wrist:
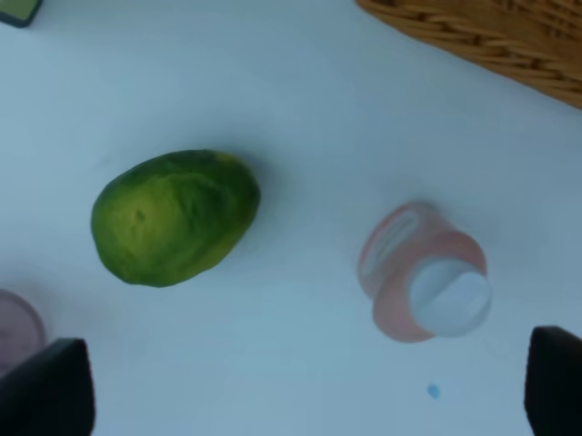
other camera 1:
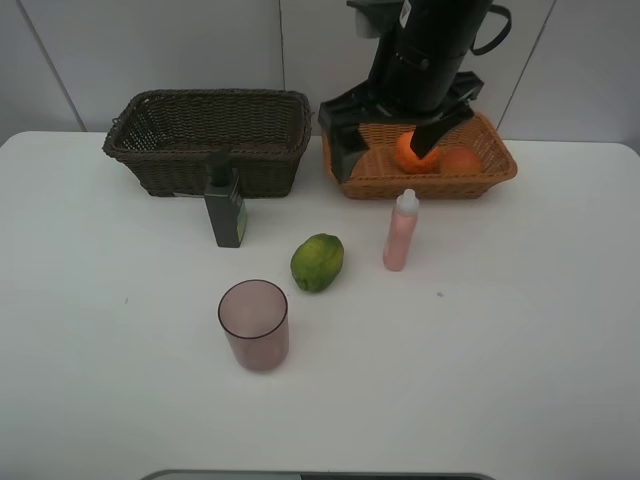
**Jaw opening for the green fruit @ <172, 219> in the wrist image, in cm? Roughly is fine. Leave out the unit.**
8

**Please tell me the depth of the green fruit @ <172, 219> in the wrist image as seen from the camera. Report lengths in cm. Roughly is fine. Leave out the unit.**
25

